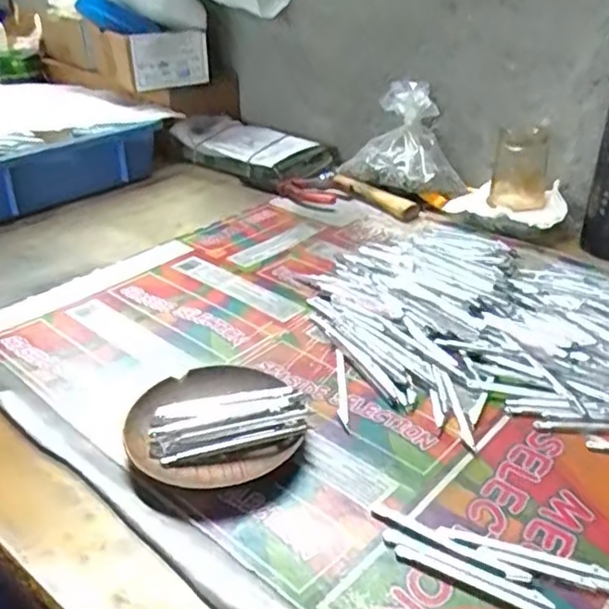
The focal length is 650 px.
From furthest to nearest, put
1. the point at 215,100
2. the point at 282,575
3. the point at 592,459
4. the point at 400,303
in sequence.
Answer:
1. the point at 215,100
2. the point at 400,303
3. the point at 592,459
4. the point at 282,575

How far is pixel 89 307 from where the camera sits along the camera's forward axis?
56.9 cm

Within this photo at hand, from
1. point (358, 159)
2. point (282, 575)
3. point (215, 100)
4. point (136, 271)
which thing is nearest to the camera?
point (282, 575)

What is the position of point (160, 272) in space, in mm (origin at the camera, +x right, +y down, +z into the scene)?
(-139, -31, 625)

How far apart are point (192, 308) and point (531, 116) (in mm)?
413

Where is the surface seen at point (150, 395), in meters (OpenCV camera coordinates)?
(-0.106, 0.063, 0.445)

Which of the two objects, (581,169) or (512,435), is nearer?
(512,435)

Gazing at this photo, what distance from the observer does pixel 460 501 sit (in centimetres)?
37.9

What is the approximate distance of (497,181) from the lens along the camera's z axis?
0.700 metres

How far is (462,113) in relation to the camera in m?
0.740

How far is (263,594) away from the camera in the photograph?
1.051 ft

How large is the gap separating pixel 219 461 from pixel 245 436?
2.3cm

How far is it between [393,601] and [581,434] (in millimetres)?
183

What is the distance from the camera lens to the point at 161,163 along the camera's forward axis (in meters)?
0.839

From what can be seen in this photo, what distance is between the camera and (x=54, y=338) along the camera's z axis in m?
0.527

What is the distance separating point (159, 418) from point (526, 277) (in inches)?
13.33

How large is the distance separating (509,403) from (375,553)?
0.530 ft

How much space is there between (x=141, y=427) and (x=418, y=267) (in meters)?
0.279

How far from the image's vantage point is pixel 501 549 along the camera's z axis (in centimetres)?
34.8

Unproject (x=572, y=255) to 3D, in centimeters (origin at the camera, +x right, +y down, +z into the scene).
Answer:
(26.2, -4.7, 63.1)

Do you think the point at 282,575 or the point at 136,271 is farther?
the point at 136,271

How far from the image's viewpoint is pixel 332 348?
1.680ft

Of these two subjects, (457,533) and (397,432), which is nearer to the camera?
(457,533)
